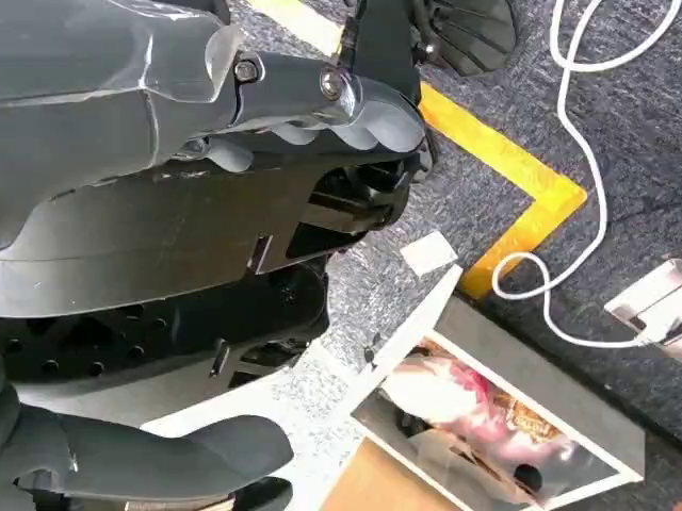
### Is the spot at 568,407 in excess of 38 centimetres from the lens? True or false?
True.

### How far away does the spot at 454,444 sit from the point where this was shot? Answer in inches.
29.9 inches, roughly.

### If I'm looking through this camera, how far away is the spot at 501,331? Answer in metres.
Close to 0.697 metres.

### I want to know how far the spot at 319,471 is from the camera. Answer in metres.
The depth is 1.299 metres.

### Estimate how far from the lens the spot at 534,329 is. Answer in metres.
Maybe 0.698 metres.

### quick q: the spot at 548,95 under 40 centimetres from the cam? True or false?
False.

